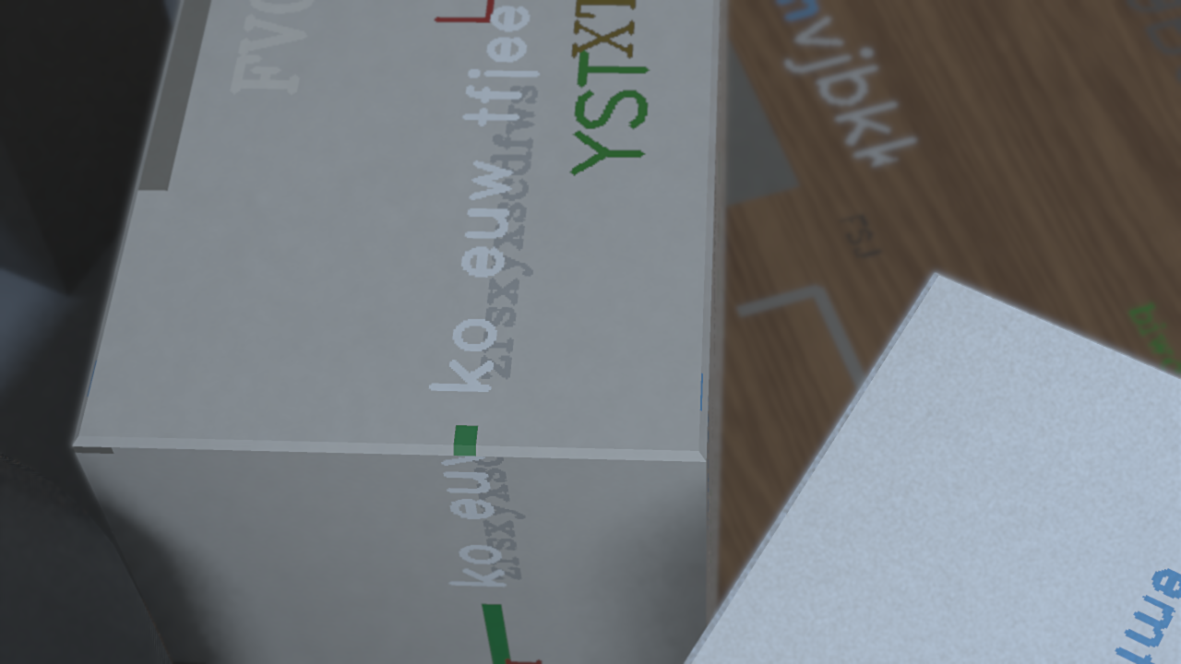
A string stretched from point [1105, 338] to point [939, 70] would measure 8.6cm.
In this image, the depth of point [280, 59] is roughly 24.2cm.
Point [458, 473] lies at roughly 21.3cm from the camera.
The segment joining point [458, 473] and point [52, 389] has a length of 25.3cm.
